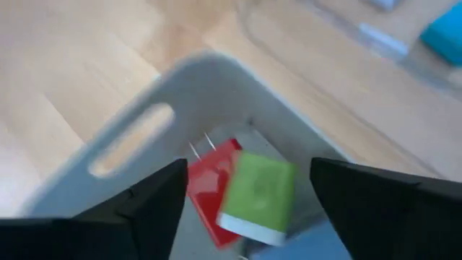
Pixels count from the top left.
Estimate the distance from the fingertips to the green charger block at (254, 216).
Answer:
roughly 22 mm
